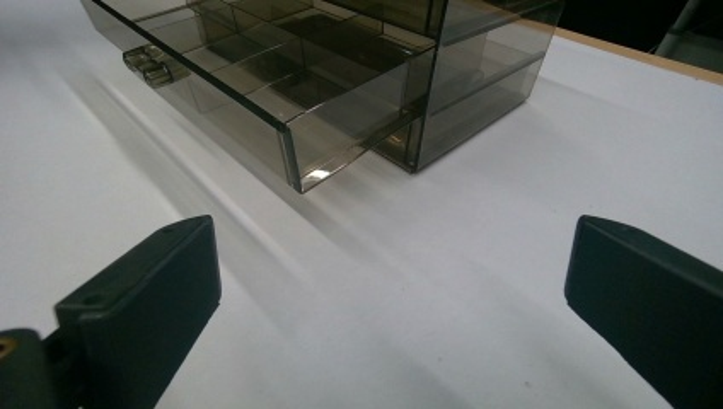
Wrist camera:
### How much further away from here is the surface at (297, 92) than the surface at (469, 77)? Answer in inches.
2.0 in.

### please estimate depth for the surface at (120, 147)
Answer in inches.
8.3 in.

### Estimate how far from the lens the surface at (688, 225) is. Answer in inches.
7.3 in.

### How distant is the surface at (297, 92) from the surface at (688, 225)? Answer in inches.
9.0 in.

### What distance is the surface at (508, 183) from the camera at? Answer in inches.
8.0 in.

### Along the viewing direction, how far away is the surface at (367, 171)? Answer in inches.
8.0 in.

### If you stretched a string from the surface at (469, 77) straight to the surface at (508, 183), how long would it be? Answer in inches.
2.4 in.

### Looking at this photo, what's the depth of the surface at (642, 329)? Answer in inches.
3.0 in.

